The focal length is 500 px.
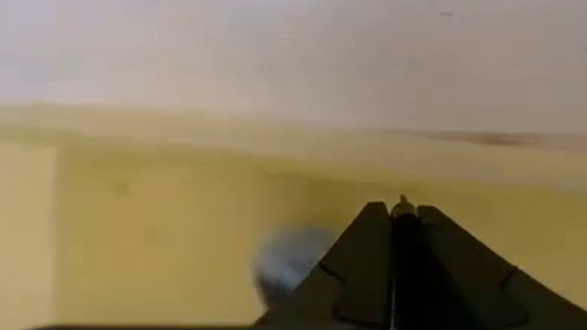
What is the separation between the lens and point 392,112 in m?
0.117

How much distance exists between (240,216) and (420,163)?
46 millimetres

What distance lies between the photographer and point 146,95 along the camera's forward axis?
4.98 inches

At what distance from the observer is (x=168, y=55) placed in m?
0.123

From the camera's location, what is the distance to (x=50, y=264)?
14.1 cm

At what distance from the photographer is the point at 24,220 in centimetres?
14.0

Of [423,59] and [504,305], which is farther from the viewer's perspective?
[423,59]

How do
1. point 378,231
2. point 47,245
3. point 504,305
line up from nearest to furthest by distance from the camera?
point 504,305, point 378,231, point 47,245

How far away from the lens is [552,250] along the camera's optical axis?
11.7 cm

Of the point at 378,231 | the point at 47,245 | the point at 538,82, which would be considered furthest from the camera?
the point at 47,245

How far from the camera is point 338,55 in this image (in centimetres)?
11.7

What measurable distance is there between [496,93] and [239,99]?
61mm

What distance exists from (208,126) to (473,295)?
0.260 ft

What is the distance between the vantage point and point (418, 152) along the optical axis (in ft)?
0.387

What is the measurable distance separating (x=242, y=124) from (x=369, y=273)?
6.2 cm

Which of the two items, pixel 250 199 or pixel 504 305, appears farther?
pixel 250 199

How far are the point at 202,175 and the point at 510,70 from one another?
0.257 ft

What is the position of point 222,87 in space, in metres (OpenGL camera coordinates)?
(-0.017, 0.019, -0.123)

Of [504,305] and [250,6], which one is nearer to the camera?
[504,305]

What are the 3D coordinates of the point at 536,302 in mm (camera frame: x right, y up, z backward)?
(31, -18, -62)

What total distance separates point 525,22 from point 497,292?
0.070 metres

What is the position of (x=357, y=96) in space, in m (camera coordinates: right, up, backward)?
(0.015, 0.016, -0.118)

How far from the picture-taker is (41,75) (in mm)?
130
